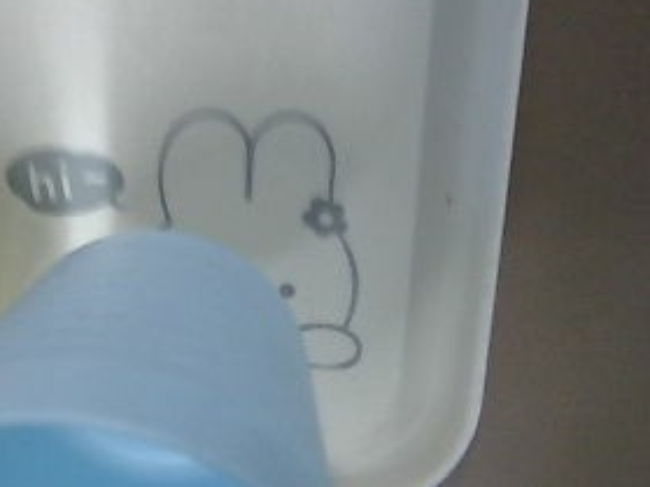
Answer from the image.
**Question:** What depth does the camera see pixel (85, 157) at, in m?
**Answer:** Around 0.256 meters.

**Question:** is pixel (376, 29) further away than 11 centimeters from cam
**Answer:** Yes.

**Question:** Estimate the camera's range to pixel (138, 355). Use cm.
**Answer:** Around 15.6 centimeters.

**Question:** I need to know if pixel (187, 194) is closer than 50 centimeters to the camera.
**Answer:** Yes.

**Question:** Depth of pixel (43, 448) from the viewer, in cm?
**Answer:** Around 20.8 centimeters.

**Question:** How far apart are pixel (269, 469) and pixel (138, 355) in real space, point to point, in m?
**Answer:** Around 0.027 meters.

